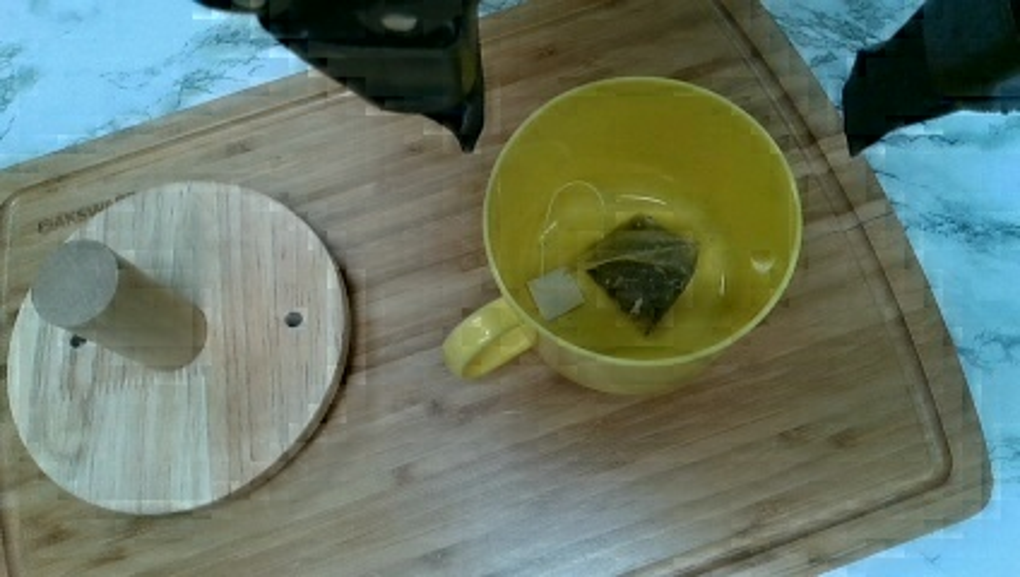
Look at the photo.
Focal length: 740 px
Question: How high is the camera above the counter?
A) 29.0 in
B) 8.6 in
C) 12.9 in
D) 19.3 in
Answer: C) 12.9 in

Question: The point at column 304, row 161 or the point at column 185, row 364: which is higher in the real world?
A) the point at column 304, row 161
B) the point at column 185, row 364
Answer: B) the point at column 185, row 364

